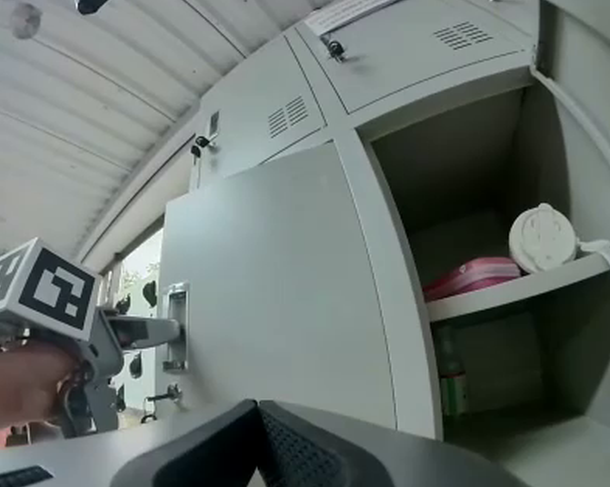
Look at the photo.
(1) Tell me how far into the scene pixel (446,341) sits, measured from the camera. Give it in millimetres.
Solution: 428 millimetres
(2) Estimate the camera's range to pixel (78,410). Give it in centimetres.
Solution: 9.4 centimetres
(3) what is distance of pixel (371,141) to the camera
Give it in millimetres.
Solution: 293 millimetres
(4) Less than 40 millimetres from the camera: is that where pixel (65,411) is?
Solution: No
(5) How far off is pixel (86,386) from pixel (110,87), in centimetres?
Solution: 199.1 centimetres
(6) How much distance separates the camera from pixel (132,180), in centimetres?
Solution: 172.5 centimetres
